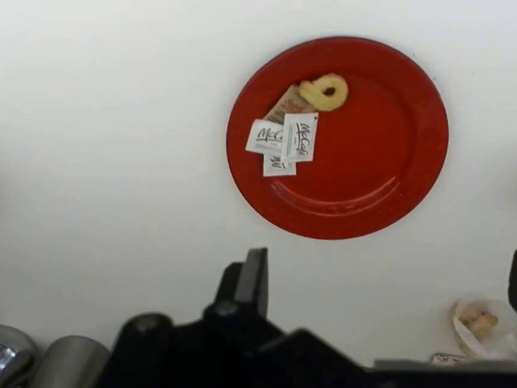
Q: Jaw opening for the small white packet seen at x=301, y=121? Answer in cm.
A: 3.8
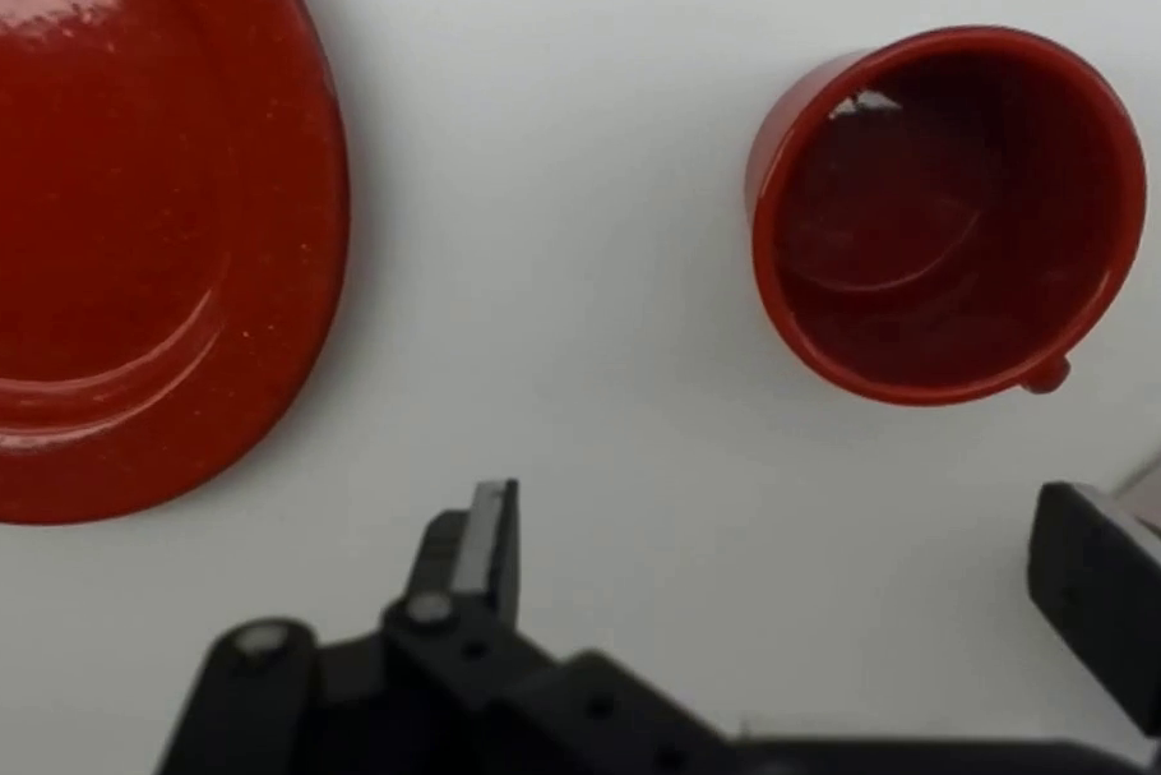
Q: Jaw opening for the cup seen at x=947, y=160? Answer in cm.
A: 9.9
